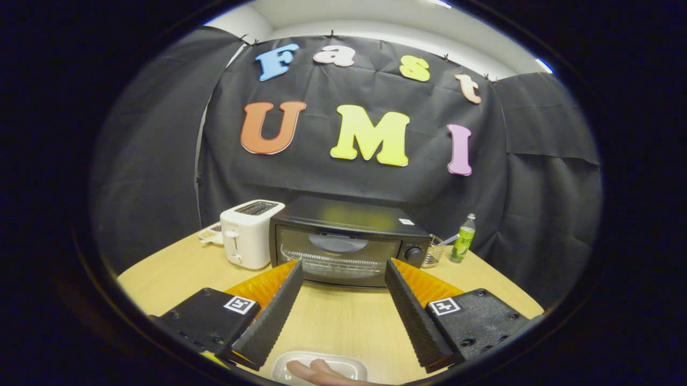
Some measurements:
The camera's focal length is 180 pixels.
- the spot at pixel (444,110) / the spot at pixel (353,268) distance (centimetres): 103.9
- camera-nearest of the spot at pixel (444,110) and the spot at pixel (260,267): spot at pixel (260,267)
- depth reading for the spot at pixel (242,193) (centimetres): 72.6
- the spot at pixel (408,113) farther than the spot at pixel (431,306) by (centimetres): 71.9
- lens-to-spot at pixel (260,108) distance (centimetres): 70.8
- estimated 3D distance, the spot at pixel (408,113) to the spot at pixel (242,193) (centimetres): 95.2
- viewer distance to the spot at pixel (353,268) (centimetres): 32.4
- range the spot at pixel (260,267) to the spot at pixel (431,306) (centimetres): 40.3
